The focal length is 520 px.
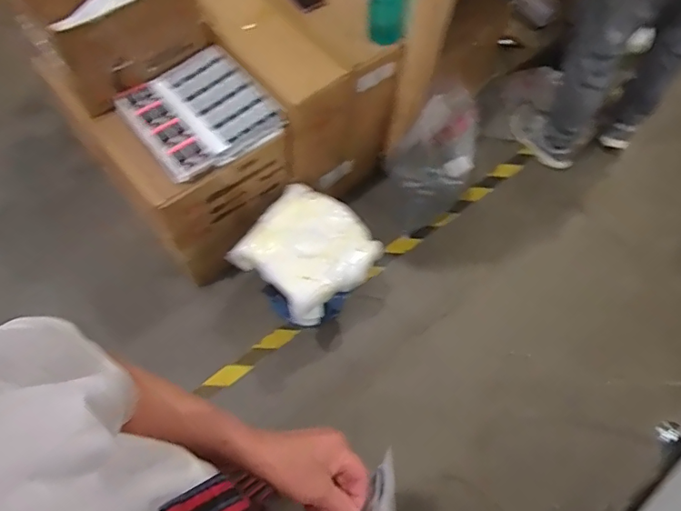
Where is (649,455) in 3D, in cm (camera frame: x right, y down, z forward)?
(79.2, 51.1, 133.3)

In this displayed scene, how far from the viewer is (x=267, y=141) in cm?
118.8

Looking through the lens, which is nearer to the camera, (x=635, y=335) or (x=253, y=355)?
(x=253, y=355)

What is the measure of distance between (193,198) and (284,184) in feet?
0.972

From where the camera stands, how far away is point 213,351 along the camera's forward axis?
1424 mm

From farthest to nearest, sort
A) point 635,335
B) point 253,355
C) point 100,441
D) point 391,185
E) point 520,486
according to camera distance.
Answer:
point 635,335, point 391,185, point 253,355, point 520,486, point 100,441

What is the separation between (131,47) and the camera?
113.2 centimetres

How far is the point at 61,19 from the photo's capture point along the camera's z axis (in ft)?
4.025

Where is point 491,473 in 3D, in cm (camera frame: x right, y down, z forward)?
(37.4, 53.9, 128.9)

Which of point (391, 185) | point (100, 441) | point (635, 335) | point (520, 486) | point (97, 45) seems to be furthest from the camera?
point (635, 335)

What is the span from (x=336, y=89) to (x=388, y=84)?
196 mm

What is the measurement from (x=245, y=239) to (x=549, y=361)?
0.869m

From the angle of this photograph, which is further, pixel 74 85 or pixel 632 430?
pixel 632 430

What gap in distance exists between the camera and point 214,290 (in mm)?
1505

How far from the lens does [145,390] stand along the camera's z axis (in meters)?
0.413

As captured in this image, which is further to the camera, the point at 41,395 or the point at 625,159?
the point at 625,159

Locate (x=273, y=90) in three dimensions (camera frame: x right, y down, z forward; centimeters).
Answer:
(-19.4, -47.6, 150.2)

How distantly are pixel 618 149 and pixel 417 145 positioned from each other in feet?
2.479

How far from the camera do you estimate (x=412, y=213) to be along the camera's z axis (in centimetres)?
158.4

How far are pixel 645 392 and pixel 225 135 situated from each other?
50.33 inches

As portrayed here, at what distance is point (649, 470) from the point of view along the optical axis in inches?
51.83

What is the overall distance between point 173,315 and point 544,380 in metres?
1.034

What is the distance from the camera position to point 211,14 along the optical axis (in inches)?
58.03
